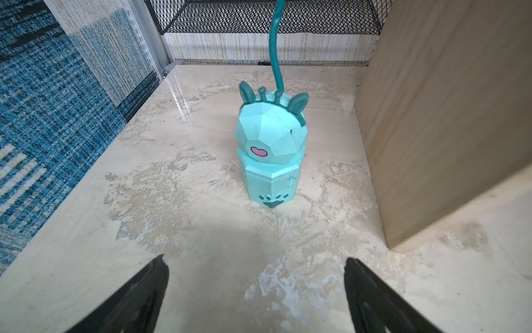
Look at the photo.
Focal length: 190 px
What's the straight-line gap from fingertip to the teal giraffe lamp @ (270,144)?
Around 73 mm, I'd say.
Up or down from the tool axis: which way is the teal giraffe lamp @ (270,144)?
The gripper should go up.
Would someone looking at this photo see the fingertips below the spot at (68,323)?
No.
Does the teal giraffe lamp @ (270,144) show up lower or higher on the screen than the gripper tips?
In the picture, the teal giraffe lamp @ (270,144) appears higher than the gripper tips.
